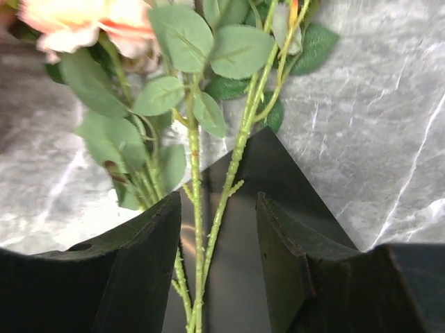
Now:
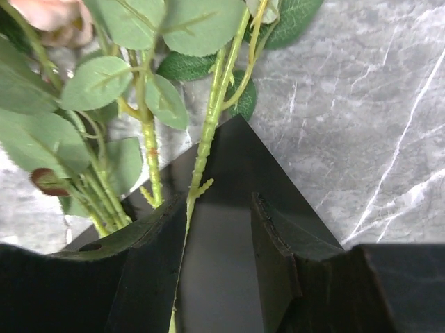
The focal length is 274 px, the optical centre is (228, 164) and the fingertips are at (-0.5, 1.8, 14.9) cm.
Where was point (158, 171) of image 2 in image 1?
[198, 171]
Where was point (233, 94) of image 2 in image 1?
[263, 109]
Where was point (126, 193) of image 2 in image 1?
[170, 192]
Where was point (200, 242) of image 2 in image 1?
[230, 238]
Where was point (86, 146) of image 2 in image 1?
[144, 147]
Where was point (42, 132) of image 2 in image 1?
[114, 132]
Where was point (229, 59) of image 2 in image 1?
[260, 81]
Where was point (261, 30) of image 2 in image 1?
[287, 60]
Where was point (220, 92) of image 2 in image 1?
[252, 107]
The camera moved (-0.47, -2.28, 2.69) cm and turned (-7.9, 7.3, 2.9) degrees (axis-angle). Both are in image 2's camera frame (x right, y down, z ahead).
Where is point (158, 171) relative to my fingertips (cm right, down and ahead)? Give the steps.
Same point in image 1: (198, 171)
Lens distortion: small
Corrected for the turn = (198, 171) rotated by (7.9, -7.3, -2.9) degrees = (161, 135)
Disparity in y = 135 - 171 = -36 px
Pixels from centre = 135 - 164 = -29 px
Depth = (focal length * move down - pixels from centre * move ahead) / disparity = (274 * (-2.28) - (-29) * 2.69) / (-36) = (-624.72 - (-78.01)) / (-36) = -546.71 / (-36) = 15.2 cm
Right of the camera = (x - centre x) * depth / focal length = (158 - 228) * 15.2 / 274 = -3.9 cm
Down from the camera = (y - centre y) * depth / focal length = (171 - 164) * 15.2 / 274 = 0.4 cm
Offset = (right, down, depth) - fingertips = (-3.9, 0.4, 15.2) - (-0.5, 1.8, 14.9) = (-3.4, -1.4, 0.3) cm
Between the fingers? maybe
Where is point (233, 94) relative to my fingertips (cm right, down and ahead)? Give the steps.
Same point in image 1: (263, 109)
Lens distortion: small
Corrected for the turn = (263, 109) rotated by (7.9, -7.3, -2.9) degrees = (225, 68)
Disparity in y = 68 - 94 = -26 px
Pixels from centre = 68 - 164 = -96 px
Depth = (focal length * move down - pixels from centre * move ahead) / disparity = (274 * (-2.28) - (-96) * 2.69) / (-26) = (-624.72 - (-258.24)) / (-26) = -366.48 / (-26) = 14.1 cm
Right of the camera = (x - centre x) * depth / focal length = (233 - 228) * 14.1 / 274 = 0.3 cm
Down from the camera = (y - centre y) * depth / focal length = (94 - 164) * 14.1 / 274 = -3.6 cm
Offset = (right, down, depth) - fingertips = (0.3, -3.6, 14.1) - (-0.5, 1.8, 14.9) = (0.8, -5.4, -0.8) cm
Between the fingers? no
